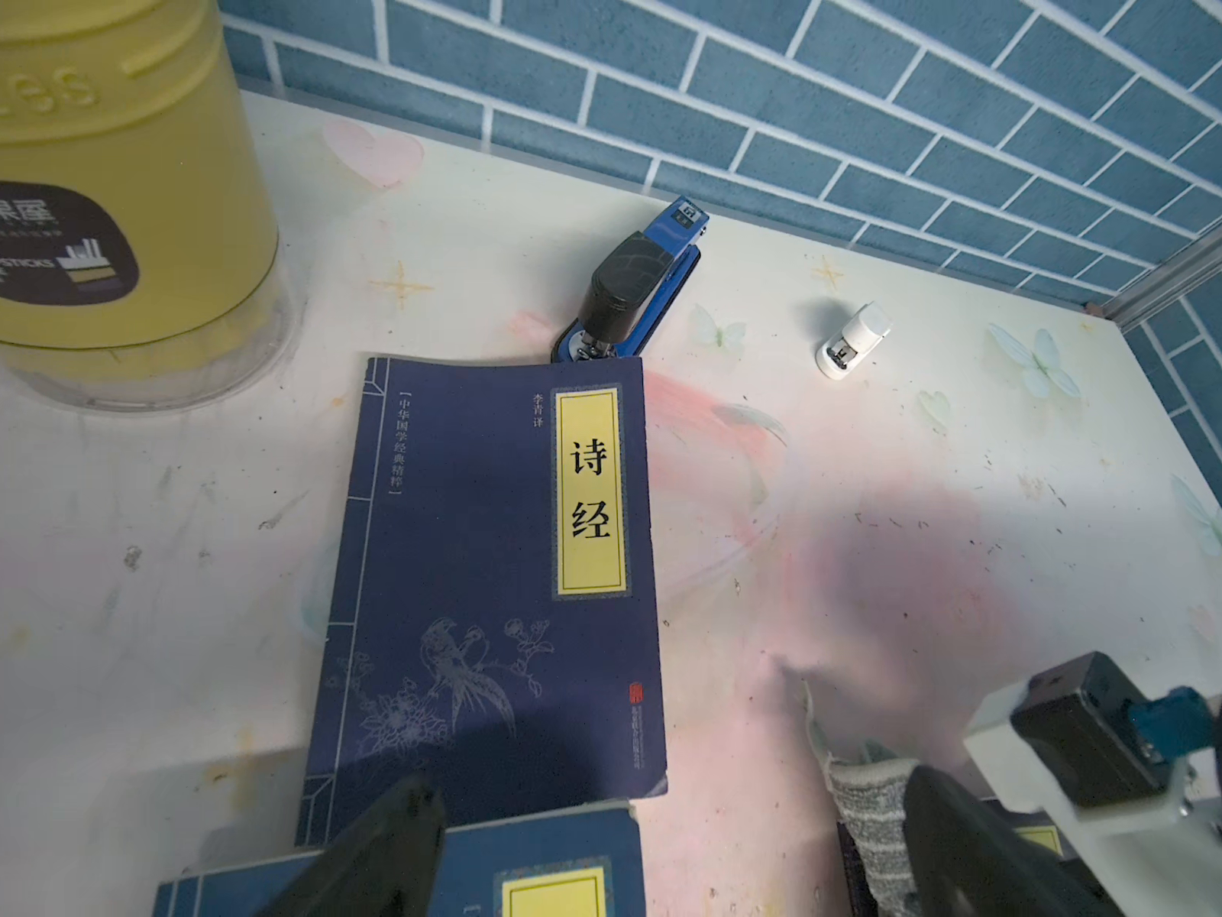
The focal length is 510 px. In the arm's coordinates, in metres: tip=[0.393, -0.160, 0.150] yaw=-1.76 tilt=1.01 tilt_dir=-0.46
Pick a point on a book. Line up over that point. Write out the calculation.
Book: at (492, 676)
Going straight down, the gripper lands at: (545, 780)
Error right in the picture: about -0.025 m
Error up in the picture: about 0.035 m
Picture right, in the arm's axes = (cos(yaw), sin(yaw)) = (cos(-1.76), sin(-1.76)) = (-0.188, -0.982)
Picture up, in the arm's axes = (-sin(yaw), cos(yaw)) = (0.982, -0.188)
Move = error right * picture right + error up * picture up = -0.025 * (-0.188, -0.982) + 0.035 * (0.982, -0.188) = (0.039, 0.018) m
Goal = tip + move = (0.393, -0.160) + (0.039, 0.018) = (0.432, -0.142) m
Distance to move = sqrt(0.039^2 + 0.018^2) = 0.043 m
Lined up to begin with (within 0.02 m)? 0.043 >= 0.02, so no
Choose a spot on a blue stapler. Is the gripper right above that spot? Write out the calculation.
Blue stapler: at (639, 278)
Going straight down, the gripper lands at: (545, 780)
Error right in the picture: about 0.013 m
Error up in the picture: about 0.206 m
Picture right, in the arm's axes = (cos(yaw), sin(yaw)) = (cos(-1.76), sin(-1.76)) = (-0.188, -0.982)
Picture up, in the arm's axes = (-sin(yaw), cos(yaw)) = (0.982, -0.188)
Move = error right * picture right + error up * picture up = 0.013 * (-0.188, -0.982) + 0.206 * (0.982, -0.188) = (0.200, -0.051) m
Goal = tip + move = (0.393, -0.160) + (0.200, -0.051) = (0.593, -0.211) m
Distance to move = sqrt(0.200^2 + (-0.051)^2) = 0.206 m
Lined up (within 0.02 m)? 0.206 >= 0.02, so no
